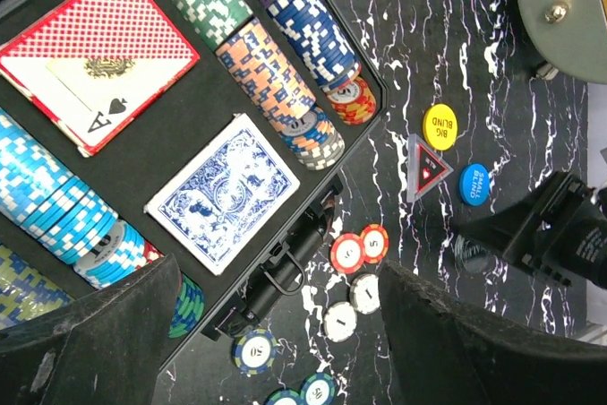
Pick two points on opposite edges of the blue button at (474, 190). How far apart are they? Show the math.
Actual size ≈ 4.9 cm
Edge pixels: (474, 164), (474, 205)
Size in pixels = 205 − 164 = 41 px
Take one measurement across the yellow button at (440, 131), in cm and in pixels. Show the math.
Actual size ≈ 5.0 cm
Edge pixels: (438, 104), (442, 149)
Size in pixels = √((442 − 438)² + (149 − 104)²) = 45 px
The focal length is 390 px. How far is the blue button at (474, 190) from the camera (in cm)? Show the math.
Distance from the camera = focal length × actual size / size in pixels = 390 × 4.9 / 41 = 46.6 cm
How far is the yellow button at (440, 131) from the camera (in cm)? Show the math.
Distance from the camera = focal length × actual size / size in pixels = 390 × 5.0 / 45 = 43.3 cm
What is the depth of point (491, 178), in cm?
48.3
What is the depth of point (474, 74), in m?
0.46
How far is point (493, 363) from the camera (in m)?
0.07
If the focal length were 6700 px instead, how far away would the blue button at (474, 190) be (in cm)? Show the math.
Distance from the camera = focal length × actual size / size in pixels = 6700 × 4.9 / 41 = 800.7 cm
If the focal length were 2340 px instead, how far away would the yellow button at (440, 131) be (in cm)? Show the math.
Distance from the camera = focal length × actual size / size in pixels = 2340 × 5.0 / 45 = 260.0 cm
